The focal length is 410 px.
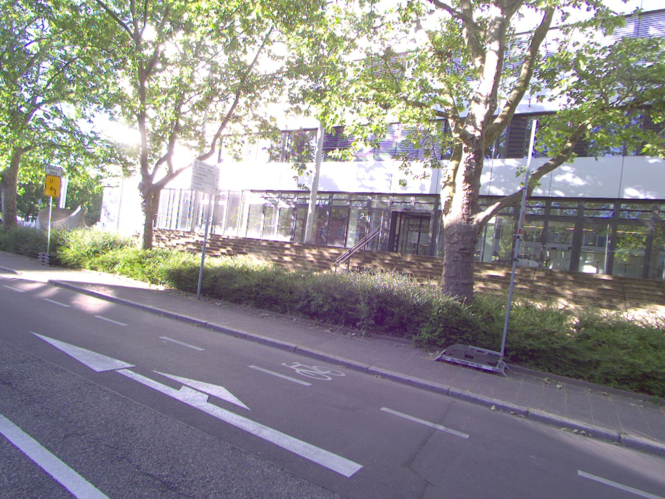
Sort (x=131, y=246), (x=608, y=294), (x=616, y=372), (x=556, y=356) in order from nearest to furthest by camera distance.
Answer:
(x=616, y=372)
(x=556, y=356)
(x=608, y=294)
(x=131, y=246)

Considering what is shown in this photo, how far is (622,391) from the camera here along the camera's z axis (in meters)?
6.60

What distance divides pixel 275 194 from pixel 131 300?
2024 centimetres

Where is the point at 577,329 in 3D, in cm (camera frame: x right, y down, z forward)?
(458, 145, 794)

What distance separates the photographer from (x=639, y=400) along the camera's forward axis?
21.2 ft

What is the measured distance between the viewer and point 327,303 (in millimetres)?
9199

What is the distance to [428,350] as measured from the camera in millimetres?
7904

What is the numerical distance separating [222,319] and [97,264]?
7189 millimetres

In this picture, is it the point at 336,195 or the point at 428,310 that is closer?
the point at 428,310

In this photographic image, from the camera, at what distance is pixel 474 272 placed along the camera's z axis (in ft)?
28.3

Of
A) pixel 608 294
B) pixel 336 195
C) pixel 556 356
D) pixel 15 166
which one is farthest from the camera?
pixel 336 195

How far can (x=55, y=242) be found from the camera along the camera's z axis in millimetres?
14843

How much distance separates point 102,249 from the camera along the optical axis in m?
14.2

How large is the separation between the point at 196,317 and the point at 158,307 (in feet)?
4.26

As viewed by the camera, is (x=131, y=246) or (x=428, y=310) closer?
(x=428, y=310)

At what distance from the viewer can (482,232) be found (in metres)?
8.84

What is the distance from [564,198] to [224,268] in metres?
15.5

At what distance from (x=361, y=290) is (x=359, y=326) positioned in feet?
2.54

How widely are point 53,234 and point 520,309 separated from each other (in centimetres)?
1610

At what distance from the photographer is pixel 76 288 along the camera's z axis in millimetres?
10561

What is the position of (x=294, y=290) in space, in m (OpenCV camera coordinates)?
(-0.95, 0.98, 10.00)

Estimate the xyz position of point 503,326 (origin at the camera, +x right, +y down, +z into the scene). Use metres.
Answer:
(3.21, 1.40, 7.87)

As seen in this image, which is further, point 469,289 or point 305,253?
point 305,253
